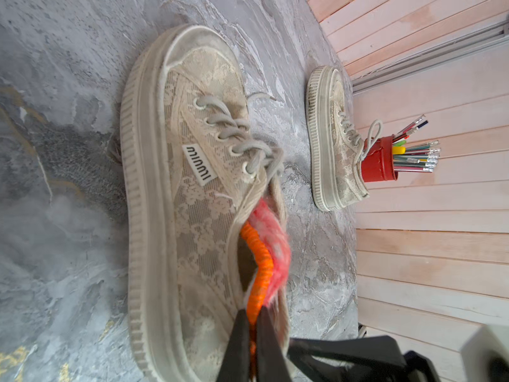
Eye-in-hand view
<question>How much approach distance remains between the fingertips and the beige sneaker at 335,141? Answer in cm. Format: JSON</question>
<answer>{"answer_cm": 30.3}</answer>
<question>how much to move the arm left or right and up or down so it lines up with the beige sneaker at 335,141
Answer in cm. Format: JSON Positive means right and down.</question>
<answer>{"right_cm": 14.3, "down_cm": 0.0}</answer>
